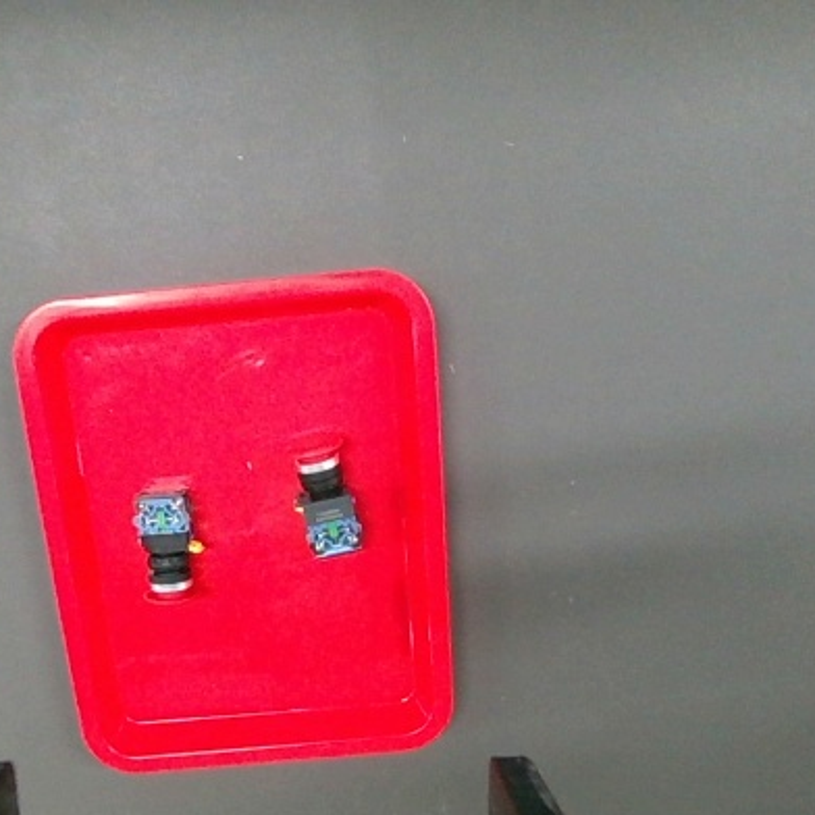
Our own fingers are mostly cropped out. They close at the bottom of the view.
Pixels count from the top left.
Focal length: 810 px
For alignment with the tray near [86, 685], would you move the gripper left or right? left
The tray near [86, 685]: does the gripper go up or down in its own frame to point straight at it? down
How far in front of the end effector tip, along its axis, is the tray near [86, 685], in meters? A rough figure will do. 0.40
